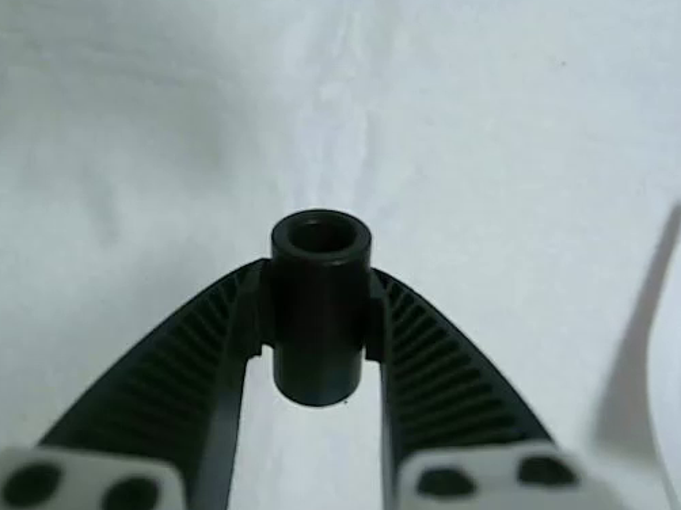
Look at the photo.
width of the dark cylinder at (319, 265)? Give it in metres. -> Approximately 0.019 metres.
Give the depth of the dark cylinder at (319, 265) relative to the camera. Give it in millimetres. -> Approximately 117 millimetres.
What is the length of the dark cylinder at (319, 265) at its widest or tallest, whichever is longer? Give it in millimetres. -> I'd put the dark cylinder at (319, 265) at 42 millimetres.
